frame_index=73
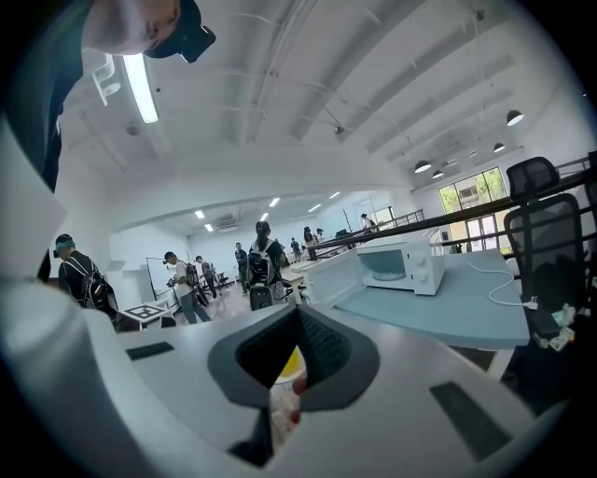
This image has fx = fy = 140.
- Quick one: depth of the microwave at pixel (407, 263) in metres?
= 0.54
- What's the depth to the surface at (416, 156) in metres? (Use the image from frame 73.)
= 4.24
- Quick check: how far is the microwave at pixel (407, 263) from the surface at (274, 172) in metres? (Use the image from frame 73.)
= 2.80
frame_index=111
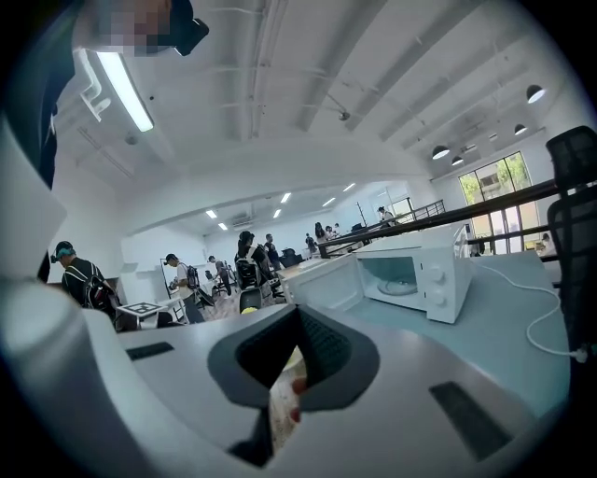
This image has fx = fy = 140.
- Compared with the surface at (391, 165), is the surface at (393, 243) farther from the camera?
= No
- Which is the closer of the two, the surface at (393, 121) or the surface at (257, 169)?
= surface at (257, 169)
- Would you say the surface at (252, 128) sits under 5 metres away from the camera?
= Yes
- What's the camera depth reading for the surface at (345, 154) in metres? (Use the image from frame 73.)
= 3.82
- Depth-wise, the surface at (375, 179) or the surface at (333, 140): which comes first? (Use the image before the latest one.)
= surface at (333, 140)
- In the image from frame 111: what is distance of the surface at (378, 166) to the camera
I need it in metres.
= 3.49
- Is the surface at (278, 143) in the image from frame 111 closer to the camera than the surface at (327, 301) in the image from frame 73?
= No
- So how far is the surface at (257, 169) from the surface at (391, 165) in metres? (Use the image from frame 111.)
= 3.98
